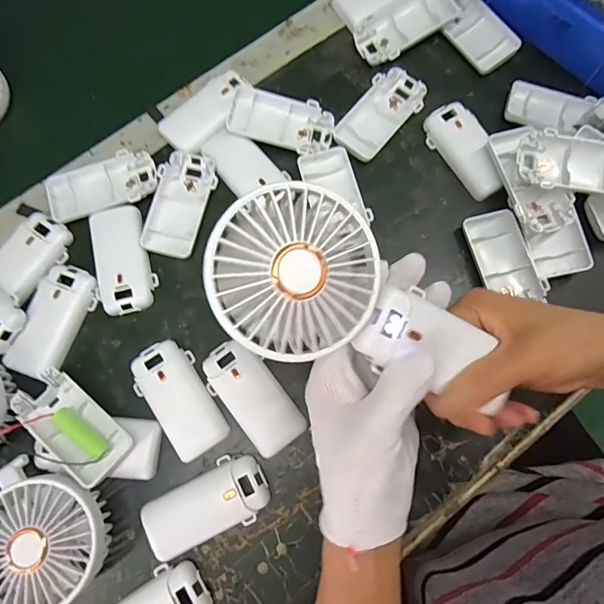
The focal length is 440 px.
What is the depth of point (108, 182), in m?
0.384
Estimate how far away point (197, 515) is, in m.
0.327
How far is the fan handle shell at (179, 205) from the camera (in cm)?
38.7
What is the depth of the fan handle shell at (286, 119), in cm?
39.9
